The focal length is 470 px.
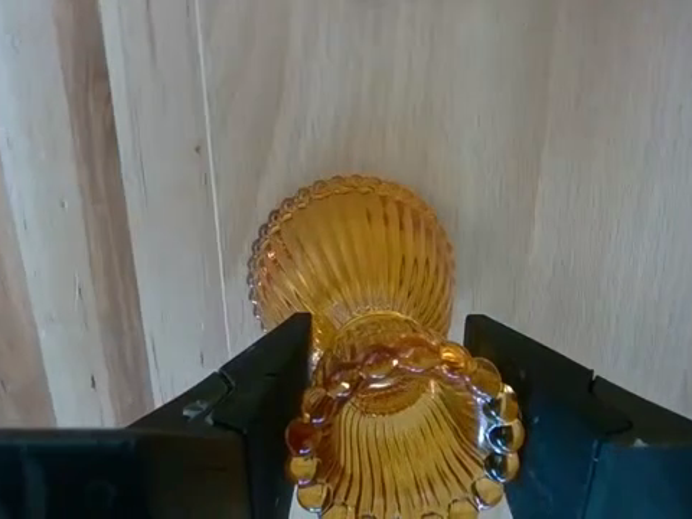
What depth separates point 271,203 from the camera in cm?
15.4

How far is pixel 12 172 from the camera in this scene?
181mm

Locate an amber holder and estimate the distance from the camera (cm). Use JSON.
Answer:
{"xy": [366, 294], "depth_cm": 11.4}

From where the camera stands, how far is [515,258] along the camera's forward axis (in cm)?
17.0

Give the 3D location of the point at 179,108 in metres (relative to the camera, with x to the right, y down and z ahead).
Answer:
(-0.065, -0.059, 0.182)

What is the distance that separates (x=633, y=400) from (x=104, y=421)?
0.718 feet

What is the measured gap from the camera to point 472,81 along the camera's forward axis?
0.151 meters

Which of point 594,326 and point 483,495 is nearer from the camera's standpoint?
point 483,495

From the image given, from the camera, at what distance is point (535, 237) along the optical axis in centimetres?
16.8

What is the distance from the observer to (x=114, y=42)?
0.173 meters

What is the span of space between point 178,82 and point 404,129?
0.092 m

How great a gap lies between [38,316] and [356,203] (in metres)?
0.154

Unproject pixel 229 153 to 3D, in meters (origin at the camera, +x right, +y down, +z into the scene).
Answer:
(-0.037, -0.034, 0.148)

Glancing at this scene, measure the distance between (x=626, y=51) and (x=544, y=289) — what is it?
85 millimetres

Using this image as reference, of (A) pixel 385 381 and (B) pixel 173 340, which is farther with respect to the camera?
(B) pixel 173 340

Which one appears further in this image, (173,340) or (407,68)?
(173,340)

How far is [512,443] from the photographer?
7.4 cm

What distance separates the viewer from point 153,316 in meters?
0.203
